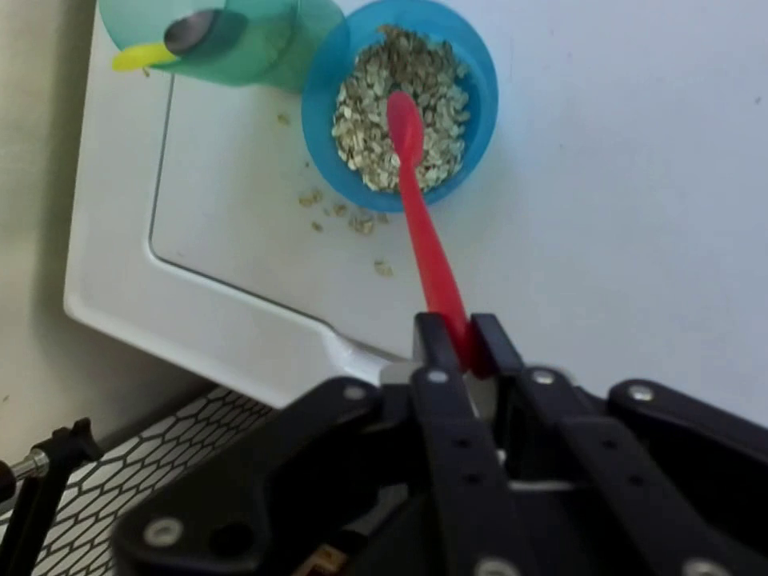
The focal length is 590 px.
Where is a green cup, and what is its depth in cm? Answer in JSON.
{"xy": [234, 42], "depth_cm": 27.9}
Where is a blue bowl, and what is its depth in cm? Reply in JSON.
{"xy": [326, 78], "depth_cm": 35.8}
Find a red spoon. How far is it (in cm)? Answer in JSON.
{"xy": [443, 298], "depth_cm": 17.2}
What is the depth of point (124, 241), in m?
0.499
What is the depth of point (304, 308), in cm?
43.7
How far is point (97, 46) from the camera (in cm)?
47.9
